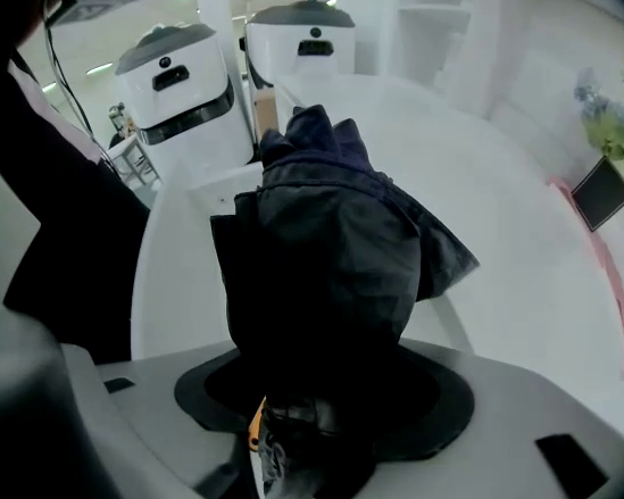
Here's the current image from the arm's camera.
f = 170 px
Operator: Estimate depth: the spot at <206, 108>.
Robot: about 19.3 in
Operator: Estimate depth: the spot at <349, 90>.
Robot: about 11.9 in
Operator: Estimate depth: the spot at <344, 263>.
Robot: about 2.8 in
Operator: Estimate depth: the spot at <373, 321>.
Robot: about 2.8 in
Operator: Estimate depth: the spot at <401, 94>.
Robot: about 11.7 in
Operator: Estimate depth: the spot at <387, 309>.
Robot: about 2.8 in
